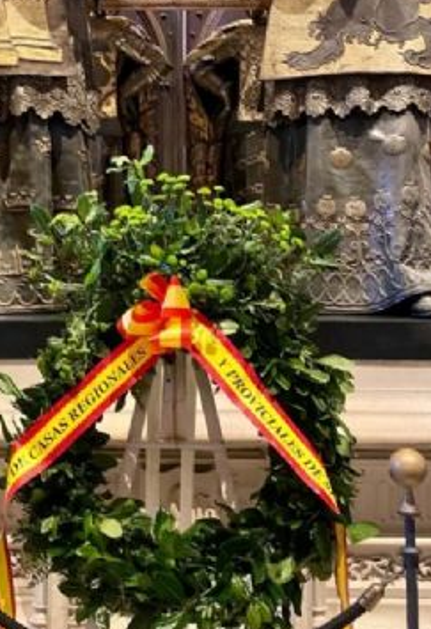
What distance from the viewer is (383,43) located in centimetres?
341

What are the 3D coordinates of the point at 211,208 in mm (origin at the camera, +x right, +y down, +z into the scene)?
(-7, -215, 2154)

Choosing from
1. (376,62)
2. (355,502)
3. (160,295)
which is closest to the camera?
(160,295)

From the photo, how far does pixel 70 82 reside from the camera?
3493 mm

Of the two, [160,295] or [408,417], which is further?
[408,417]

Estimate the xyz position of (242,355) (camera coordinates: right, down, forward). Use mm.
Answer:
(50, 75, 2026)

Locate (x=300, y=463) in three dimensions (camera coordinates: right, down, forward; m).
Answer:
(0.15, 0.26, 1.95)

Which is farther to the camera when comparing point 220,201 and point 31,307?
point 31,307

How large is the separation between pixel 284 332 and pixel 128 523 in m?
0.47

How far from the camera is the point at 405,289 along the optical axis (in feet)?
10.9

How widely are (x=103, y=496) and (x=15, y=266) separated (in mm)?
1515

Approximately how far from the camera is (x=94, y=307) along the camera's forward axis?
208cm

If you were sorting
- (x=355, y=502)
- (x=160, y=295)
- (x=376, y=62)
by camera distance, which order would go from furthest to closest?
(x=376, y=62) > (x=355, y=502) > (x=160, y=295)

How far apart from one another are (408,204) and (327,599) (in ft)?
4.16

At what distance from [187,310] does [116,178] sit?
2.74 m

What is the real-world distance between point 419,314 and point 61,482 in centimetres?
152

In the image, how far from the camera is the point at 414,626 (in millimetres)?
2011

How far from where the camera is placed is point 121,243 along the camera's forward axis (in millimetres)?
2068

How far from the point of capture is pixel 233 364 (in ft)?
6.42

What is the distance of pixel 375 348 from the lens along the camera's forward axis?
308cm

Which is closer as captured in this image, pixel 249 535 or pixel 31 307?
pixel 249 535

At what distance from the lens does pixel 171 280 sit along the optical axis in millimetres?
1977

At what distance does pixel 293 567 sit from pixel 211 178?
304cm
